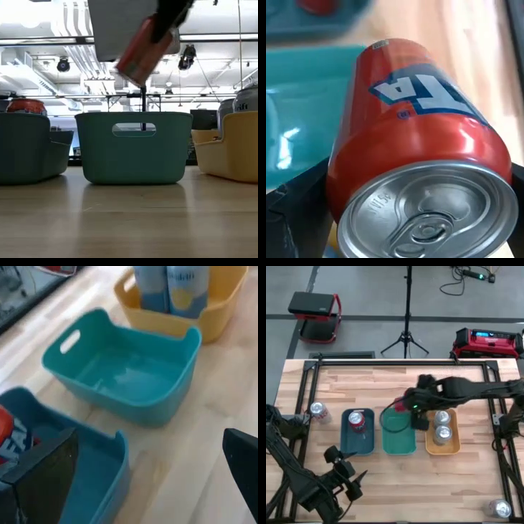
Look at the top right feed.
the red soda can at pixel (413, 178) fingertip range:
0.047 m
